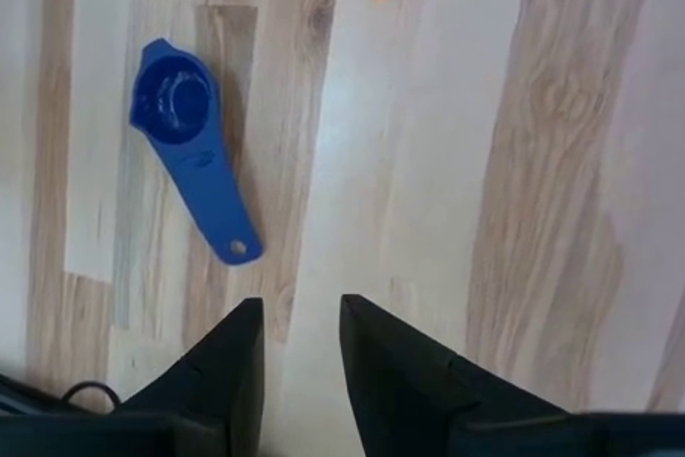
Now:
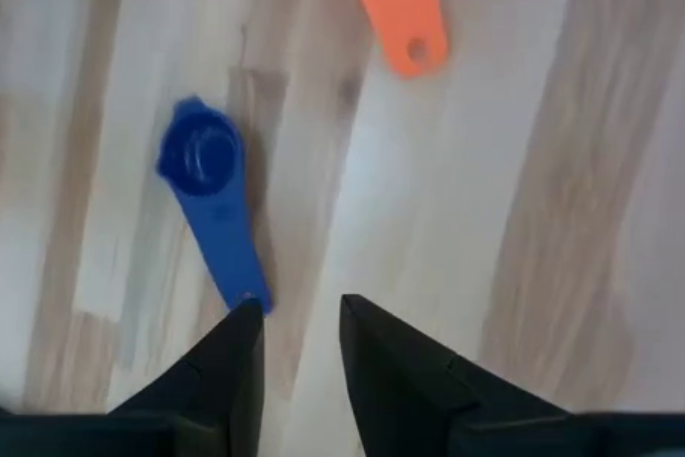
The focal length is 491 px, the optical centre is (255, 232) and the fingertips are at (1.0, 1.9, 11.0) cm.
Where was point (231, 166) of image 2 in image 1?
[206, 110]
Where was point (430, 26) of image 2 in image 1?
out of view
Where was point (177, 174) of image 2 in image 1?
[152, 123]
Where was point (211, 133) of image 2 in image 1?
[183, 77]
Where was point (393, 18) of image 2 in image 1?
out of view
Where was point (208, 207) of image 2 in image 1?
[187, 155]
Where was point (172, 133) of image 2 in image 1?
[143, 80]
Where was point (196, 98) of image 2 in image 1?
[165, 42]
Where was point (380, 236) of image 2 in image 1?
[364, 169]
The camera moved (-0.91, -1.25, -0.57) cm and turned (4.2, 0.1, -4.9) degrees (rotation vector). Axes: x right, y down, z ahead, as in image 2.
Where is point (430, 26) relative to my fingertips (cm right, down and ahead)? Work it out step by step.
In image 1: out of view, so can't triangulate
Depth by eye ≈ 24.1 cm
Right of the camera ≈ 8.7 cm
Down from the camera ≈ -10.3 cm
Offset = (right, down, depth) - fingertips = (8.7, -10.3, 24.1) - (1.0, 1.9, 11.0) = (7.7, -12.2, 13.1) cm
If I closed now, would that point be between the fingertips? no
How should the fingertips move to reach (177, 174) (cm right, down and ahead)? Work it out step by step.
In image 1: (152, 123)
Lens distortion: small
Corrected for the turn = (152, 123) rotated by (-4.2, -0.1, 4.9) degrees = (161, 152)
Parallax in y = 152 - 174 = -22 px
Pixels from centre = 152 - 232 = -80 px
Depth = (focal length * move down - pixels from centre * move ahead) / parallax = (491 * (-1.25) - (-80) * (-0.57)) / (-22) = (-613.75 - 45.6) / (-22) = -659.35 / (-22) = 30.0 cm
Right of the camera = (x - centre x) * depth / focal length = (177 - 255) * 30.0 / 491 = -4.8 cm
Down from the camera = (y - centre y) * depth / focal length = (174 - 232) * 30.0 / 491 = -3.5 cm
Offset = (right, down, depth) - fingertips = (-4.8, -3.5, 30.0) - (1.0, 1.9, 11.0) = (-5.8, -5.4, 19.0) cm
If I closed now, would that point be between the fingertips? no
